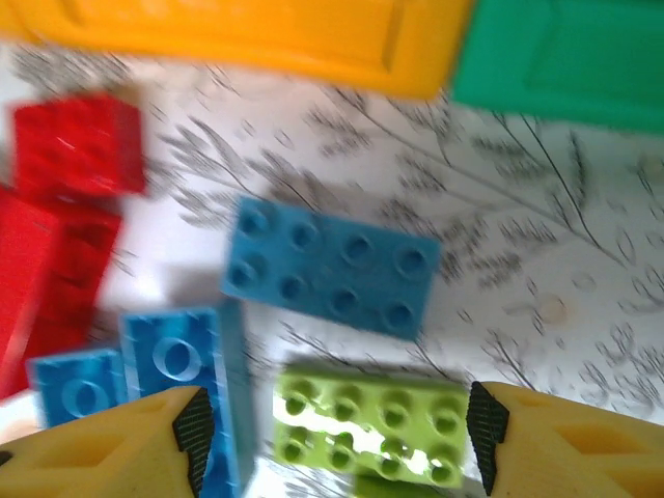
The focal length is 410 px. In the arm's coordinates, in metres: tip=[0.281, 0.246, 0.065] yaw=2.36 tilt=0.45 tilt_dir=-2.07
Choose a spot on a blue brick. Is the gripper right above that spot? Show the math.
Blue brick: at (330, 266)
Spot straight below the gripper: (357, 349)
Error right in the image: about -0.006 m
Error up in the image: about 0.030 m
Image right, in the arm's axes = (cos(yaw), sin(yaw)) = (cos(2.36), sin(2.36)) = (-0.710, 0.704)
Image up, in the arm's axes = (-sin(yaw), cos(yaw)) = (-0.704, -0.710)
Move = error right * image right + error up * image up = -0.006 * (-0.710, 0.704) + 0.030 * (-0.704, -0.710) = (-0.017, -0.026) m
New position = tip + move = (0.281, 0.246) + (-0.017, -0.026) = (0.264, 0.220) m
Distance to move = sqrt((-0.017)^2 + (-0.026)^2) = 0.031 m
Lined up (within 0.02 m)? 0.031 >= 0.02, so no
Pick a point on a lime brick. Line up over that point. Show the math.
Lime brick: at (368, 425)
Spot straight below the gripper: (357, 349)
Error right in the image: about 0.004 m
Error up in the image: about -0.023 m
Image right, in the arm's axes = (cos(yaw), sin(yaw)) = (cos(2.36), sin(2.36)) = (-0.710, 0.704)
Image up, in the arm's axes = (-sin(yaw), cos(yaw)) = (-0.704, -0.710)
Move = error right * image right + error up * image up = 0.004 * (-0.710, 0.704) + (-0.023) * (-0.704, -0.710) = (0.013, 0.019) m
New position = tip + move = (0.281, 0.246) + (0.013, 0.019) = (0.294, 0.265) m
Distance to move = sqrt(0.013^2 + 0.019^2) = 0.023 m
Lined up already (within 0.02 m)? 0.023 >= 0.02, so no
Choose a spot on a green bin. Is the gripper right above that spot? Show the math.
Green bin: at (560, 57)
Spot straight below the gripper: (357, 349)
Error right in the image: about 0.051 m
Error up in the image: about 0.078 m
Image right, in the arm's axes = (cos(yaw), sin(yaw)) = (cos(2.36), sin(2.36)) = (-0.710, 0.704)
Image up, in the arm's axes = (-sin(yaw), cos(yaw)) = (-0.704, -0.710)
Move = error right * image right + error up * image up = 0.051 * (-0.710, 0.704) + 0.078 * (-0.704, -0.710) = (-0.091, -0.019) m
New position = tip + move = (0.281, 0.246) + (-0.091, -0.019) = (0.190, 0.227) m
Distance to move = sqrt((-0.091)^2 + (-0.019)^2) = 0.093 m
Lined up (within 0.02 m)? 0.093 >= 0.02, so no
